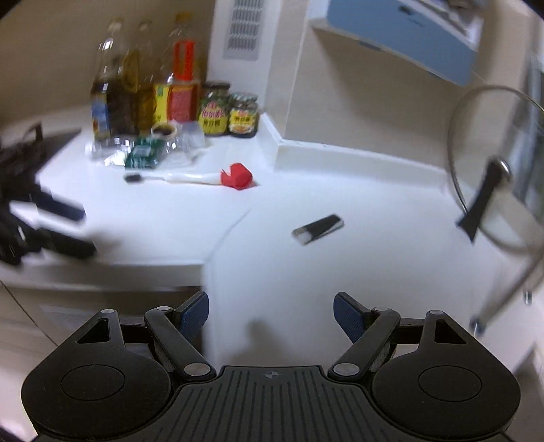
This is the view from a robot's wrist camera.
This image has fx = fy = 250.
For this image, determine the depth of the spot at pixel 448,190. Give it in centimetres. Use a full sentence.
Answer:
The spot at pixel 448,190 appears at a camera distance of 52.7 cm.
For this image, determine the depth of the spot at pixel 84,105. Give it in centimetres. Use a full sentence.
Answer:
The spot at pixel 84,105 appears at a camera distance of 56.0 cm.
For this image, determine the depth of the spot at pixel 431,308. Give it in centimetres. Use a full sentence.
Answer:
The spot at pixel 431,308 appears at a camera distance of 25.9 cm.
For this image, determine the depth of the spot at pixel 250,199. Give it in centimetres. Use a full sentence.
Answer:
The spot at pixel 250,199 appears at a camera distance of 36.8 cm.
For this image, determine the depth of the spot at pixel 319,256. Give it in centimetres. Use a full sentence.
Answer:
The spot at pixel 319,256 appears at a camera distance of 29.9 cm.
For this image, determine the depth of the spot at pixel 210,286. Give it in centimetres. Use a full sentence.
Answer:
The spot at pixel 210,286 appears at a camera distance of 24.3 cm.
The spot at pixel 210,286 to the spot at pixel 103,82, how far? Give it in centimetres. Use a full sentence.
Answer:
The vector from the spot at pixel 210,286 to the spot at pixel 103,82 has a length of 45.6 cm.
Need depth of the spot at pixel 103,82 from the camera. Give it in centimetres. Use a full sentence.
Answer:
The camera sees the spot at pixel 103,82 at a depth of 35.6 cm.
